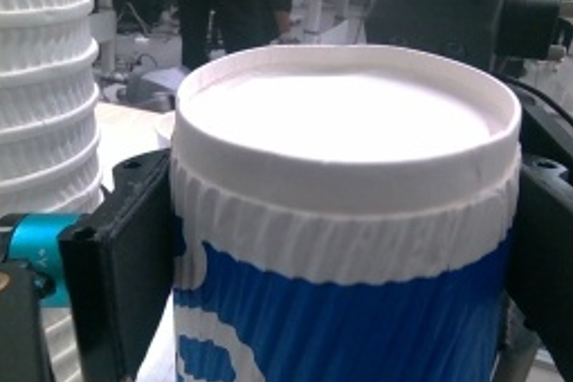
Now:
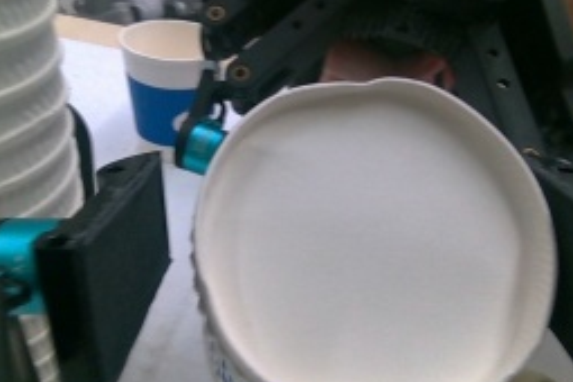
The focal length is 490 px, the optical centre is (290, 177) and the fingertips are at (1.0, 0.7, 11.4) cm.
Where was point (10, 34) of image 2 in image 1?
[54, 120]
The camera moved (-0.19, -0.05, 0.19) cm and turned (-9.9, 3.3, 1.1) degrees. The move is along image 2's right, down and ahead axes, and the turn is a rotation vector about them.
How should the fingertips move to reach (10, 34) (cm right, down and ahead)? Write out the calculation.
Match in image 1: (54, 120)
Lens distortion: small
With the camera's turn undone = (54, 120) rotated by (9.9, -3.3, -1.1) degrees = (7, 34)
Parallax in x = 7 − 10 = -3 px, too small to triangulate
Depth ≈ 12.8 cm
Right of the camera = (x − centre x) × depth / focal length = (10 − 290) × 12.8 / 490 = -7.3 cm
Down from the camera = (y − centre y) × depth / focal length = (34 − 177) × 12.8 / 490 = -3.7 cm
From the fingertips = (right, down, depth) − fingertips = (-7.3, -3.7, 12.8) − (1.0, 0.7, 11.4) = (-8.3, -4.4, 1.4) cm
Between the fingers? no
